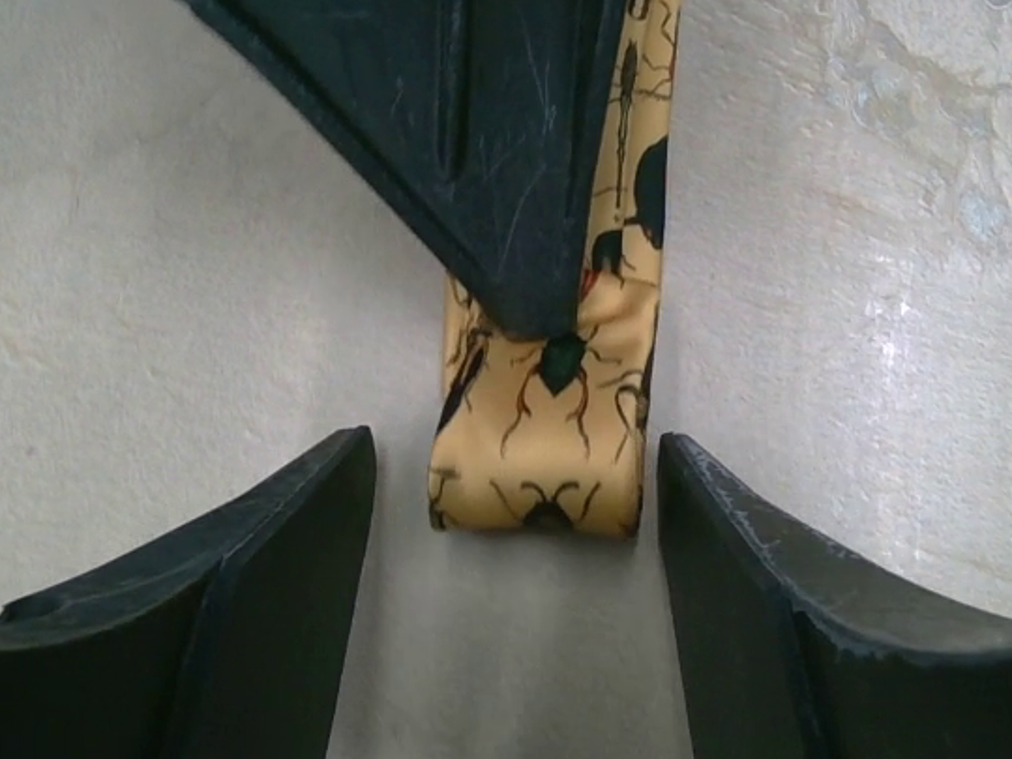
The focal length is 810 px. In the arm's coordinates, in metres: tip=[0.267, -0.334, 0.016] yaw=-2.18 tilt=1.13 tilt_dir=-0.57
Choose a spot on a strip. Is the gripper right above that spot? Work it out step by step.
Strip: pixel (540, 437)
Going straight down, the gripper lands at: (513, 451)
Offset right in the picture ≈ 0.006 m
Offset up in the picture ≈ 0.000 m
Picture right, in the arm's axes = (cos(yaw), sin(yaw)) = (cos(-2.18), sin(-2.18)) = (-0.572, -0.820)
Picture up, in the arm's axes = (-sin(yaw), cos(yaw)) = (0.820, -0.572)
Move = offset right * picture right + offset up * picture up = 0.006 * (-0.572, -0.820) + 0.000 * (0.820, -0.572) = (-0.003, -0.005) m
Target = tip + move = (0.267, -0.334) + (-0.003, -0.005) = (0.264, -0.339) m
Distance to move = sqrt((-0.003)^2 + (-0.005)^2) = 0.006 m
Lined up (within 0.02 m)? 0.006 < 0.02, so yes
